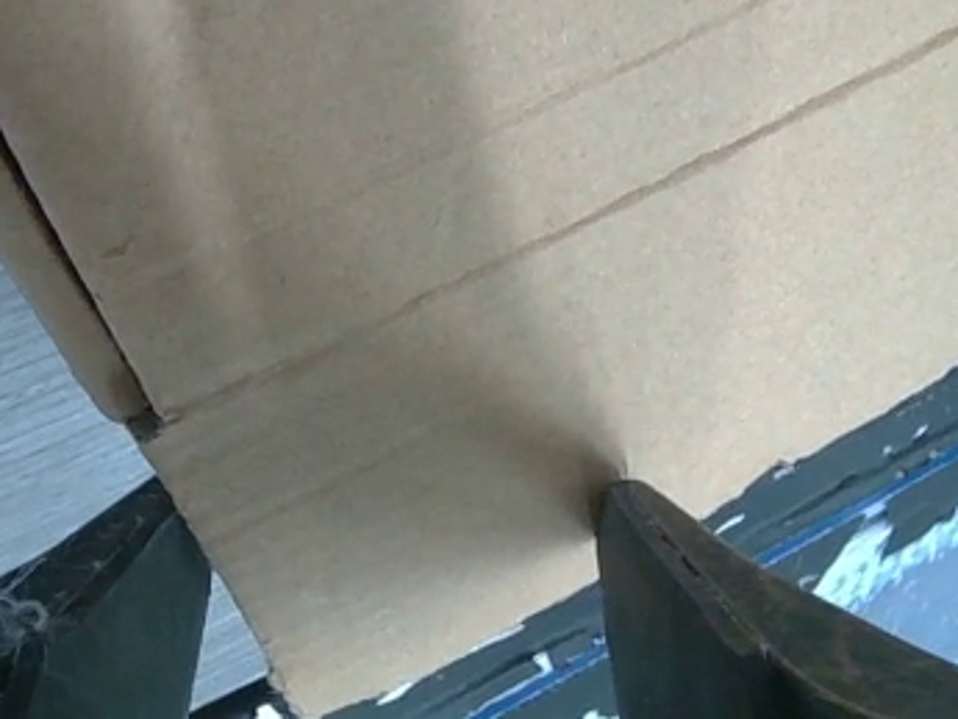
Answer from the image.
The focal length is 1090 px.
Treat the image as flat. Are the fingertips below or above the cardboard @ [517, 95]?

The fingertips appear below the cardboard @ [517, 95] in the image.

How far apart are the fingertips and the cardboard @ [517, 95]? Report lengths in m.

Around 0.058 m to the cardboard @ [517, 95].

